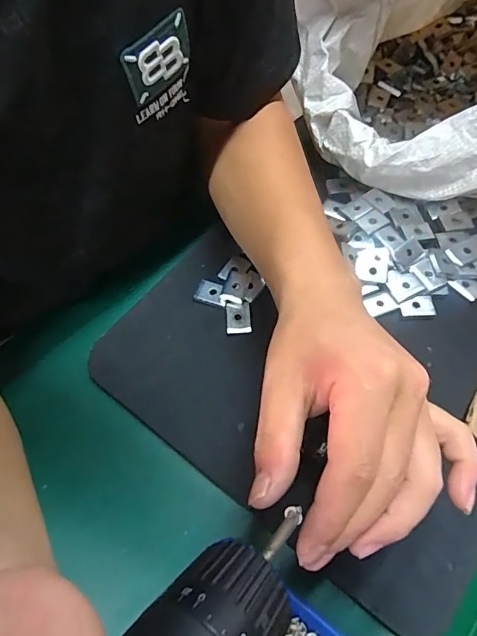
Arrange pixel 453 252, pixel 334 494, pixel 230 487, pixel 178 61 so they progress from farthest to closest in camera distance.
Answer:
pixel 453 252 > pixel 230 487 > pixel 178 61 > pixel 334 494

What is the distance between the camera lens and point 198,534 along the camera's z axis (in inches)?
11.23

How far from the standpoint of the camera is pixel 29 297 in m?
0.324

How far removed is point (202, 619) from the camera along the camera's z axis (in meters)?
0.106

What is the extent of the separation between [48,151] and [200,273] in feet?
0.576

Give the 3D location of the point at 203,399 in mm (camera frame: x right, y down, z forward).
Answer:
(-26, 61, 329)

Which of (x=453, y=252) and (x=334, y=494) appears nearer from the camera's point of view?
(x=334, y=494)

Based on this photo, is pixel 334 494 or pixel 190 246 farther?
pixel 190 246

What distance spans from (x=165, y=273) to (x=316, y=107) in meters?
0.205

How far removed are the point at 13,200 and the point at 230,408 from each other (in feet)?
0.640

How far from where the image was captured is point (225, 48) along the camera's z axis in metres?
0.273

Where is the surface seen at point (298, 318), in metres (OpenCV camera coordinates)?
(0.031, 0.000, 0.226)

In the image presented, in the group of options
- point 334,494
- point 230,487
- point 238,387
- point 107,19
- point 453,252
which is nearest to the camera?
point 334,494

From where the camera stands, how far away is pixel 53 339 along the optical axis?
13.38 inches

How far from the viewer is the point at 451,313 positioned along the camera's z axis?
0.357 metres

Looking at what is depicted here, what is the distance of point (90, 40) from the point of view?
20.5cm

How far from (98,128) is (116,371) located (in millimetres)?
176

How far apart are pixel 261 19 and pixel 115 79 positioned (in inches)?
4.57

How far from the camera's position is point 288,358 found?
21.3 centimetres

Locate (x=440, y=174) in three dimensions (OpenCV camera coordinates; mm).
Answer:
(176, -125, 381)

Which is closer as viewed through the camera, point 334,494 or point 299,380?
point 334,494

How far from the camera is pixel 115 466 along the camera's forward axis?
306 millimetres

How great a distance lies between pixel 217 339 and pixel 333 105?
0.237m
